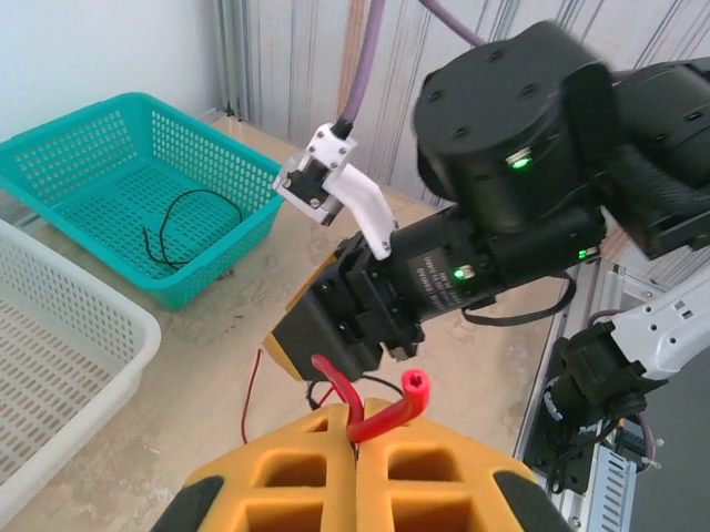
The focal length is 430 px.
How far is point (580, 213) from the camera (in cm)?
20.0
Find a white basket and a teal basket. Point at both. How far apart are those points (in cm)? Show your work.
White basket: pixel (78, 343), depth ≈ 50.3 cm
Teal basket: pixel (102, 171), depth ≈ 69.5 cm
Gap across the image ≈ 25.7 cm
Depth gap = 69.5 - 50.3 = 19.2 cm
Distance = √(gap across the image² + depth gap²) = √(25.7² + 19.2²) = 32.1 cm
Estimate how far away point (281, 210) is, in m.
0.710
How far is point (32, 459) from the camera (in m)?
0.336
